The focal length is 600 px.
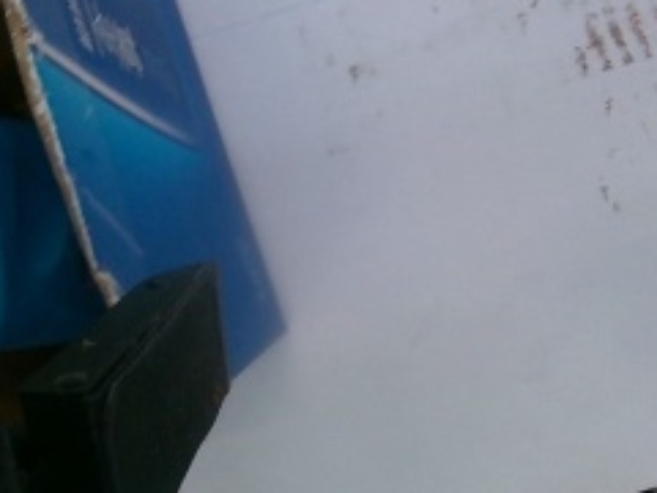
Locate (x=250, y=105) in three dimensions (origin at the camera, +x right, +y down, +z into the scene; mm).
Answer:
(-39, -73, 315)

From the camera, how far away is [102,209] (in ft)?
0.548

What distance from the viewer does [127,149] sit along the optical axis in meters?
0.195

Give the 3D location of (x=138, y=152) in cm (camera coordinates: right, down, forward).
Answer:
(-6.1, -3.1, 20.2)

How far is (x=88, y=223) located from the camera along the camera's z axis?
0.521 feet

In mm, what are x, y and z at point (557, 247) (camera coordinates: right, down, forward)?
(120, 1, 301)

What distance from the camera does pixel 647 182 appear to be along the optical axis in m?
0.294

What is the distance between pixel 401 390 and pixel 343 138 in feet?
0.446

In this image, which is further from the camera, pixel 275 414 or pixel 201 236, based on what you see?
pixel 275 414

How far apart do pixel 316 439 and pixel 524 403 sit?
0.113 meters

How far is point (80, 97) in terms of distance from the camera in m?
0.175

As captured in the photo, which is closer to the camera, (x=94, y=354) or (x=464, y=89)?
(x=94, y=354)

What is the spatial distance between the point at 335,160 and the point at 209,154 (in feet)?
0.213

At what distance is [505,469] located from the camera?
0.309 meters

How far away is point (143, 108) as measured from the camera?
0.721 feet

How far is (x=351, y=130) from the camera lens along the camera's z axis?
1.016 feet

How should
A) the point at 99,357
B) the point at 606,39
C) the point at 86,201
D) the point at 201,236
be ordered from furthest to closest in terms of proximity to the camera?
the point at 606,39 > the point at 201,236 > the point at 86,201 > the point at 99,357

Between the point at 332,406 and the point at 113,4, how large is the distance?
8.33 inches

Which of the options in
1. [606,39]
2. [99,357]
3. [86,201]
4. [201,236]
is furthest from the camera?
[606,39]

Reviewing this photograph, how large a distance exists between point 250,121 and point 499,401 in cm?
19.7

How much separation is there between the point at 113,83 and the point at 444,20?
175mm

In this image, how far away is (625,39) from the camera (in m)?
0.292
